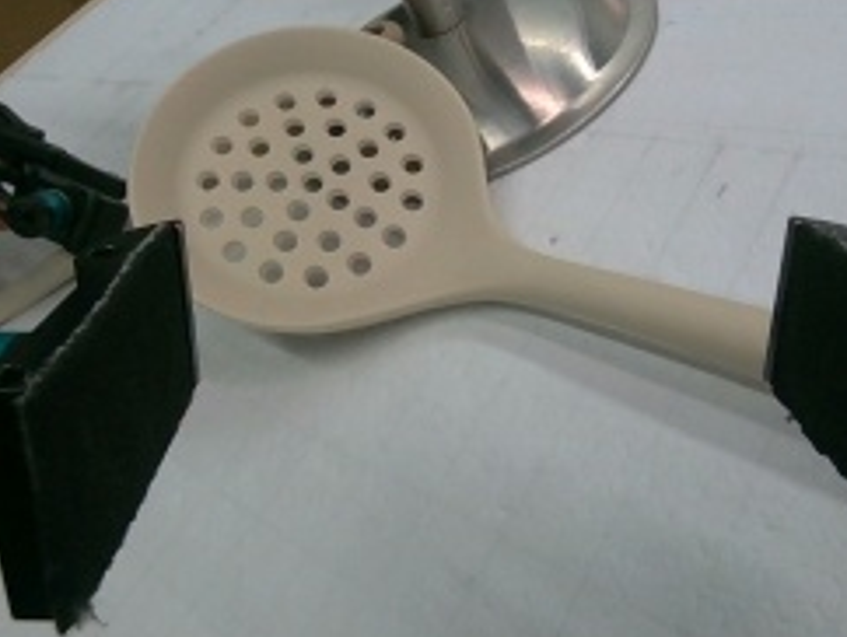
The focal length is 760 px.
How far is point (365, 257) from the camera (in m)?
0.216
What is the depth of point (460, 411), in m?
0.177
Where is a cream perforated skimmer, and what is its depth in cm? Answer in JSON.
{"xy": [306, 155], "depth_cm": 23.5}
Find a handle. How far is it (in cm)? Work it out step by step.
Pixel: (705, 330)
Edge pixels: (622, 337), (641, 281)
Size in pixels = sqrt((641 - 622)**2 + (337 - 281)**2) = 59 px
Actual size ~ 1.3 cm
Depth = focal length * actual size / size in pixels = 760 * 1.3 / 59 = 16.7 cm
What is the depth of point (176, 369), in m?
0.096
